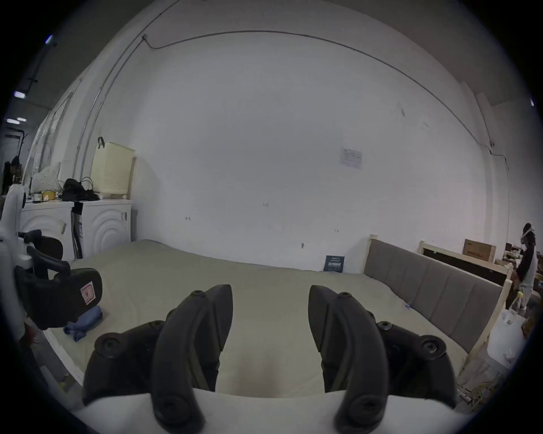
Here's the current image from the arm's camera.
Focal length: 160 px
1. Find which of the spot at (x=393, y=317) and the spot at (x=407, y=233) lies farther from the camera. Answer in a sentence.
It would be the spot at (x=407, y=233).
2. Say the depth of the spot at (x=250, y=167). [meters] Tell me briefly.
Maybe 1.22 m.
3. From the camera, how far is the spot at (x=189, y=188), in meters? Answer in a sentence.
I'd say 1.22 m.
